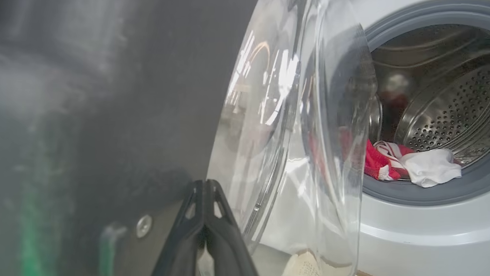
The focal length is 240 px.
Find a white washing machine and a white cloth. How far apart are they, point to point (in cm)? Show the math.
White washing machine: pixel (442, 236), depth: about 43.7 cm
White cloth: pixel (429, 165), depth: about 47.0 cm
Gap in the image plane: about 13.6 cm
Depth gap = 47.0 - 43.7 = 3.3 cm
Distance = sqrt(gap in the image plane^2 + depth gap^2) = sqrt(13.6^2 + 3.3^2) = 14.0 cm
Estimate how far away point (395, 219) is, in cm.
47.3
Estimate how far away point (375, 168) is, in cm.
50.2
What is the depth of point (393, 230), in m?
0.482
